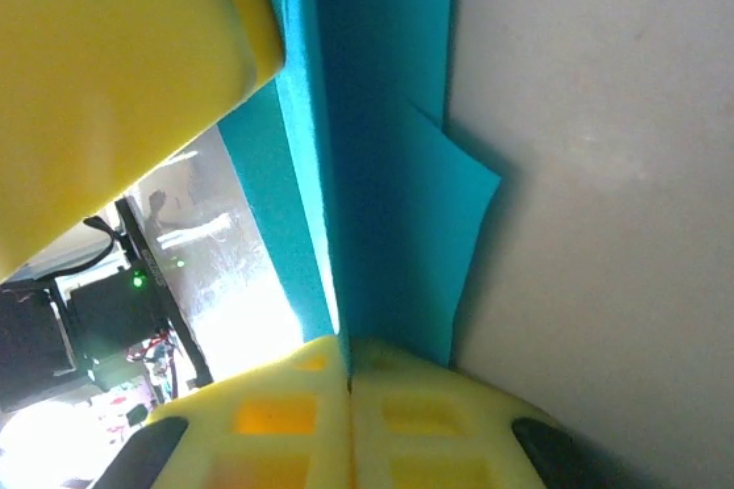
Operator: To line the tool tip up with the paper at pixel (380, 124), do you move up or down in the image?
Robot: up
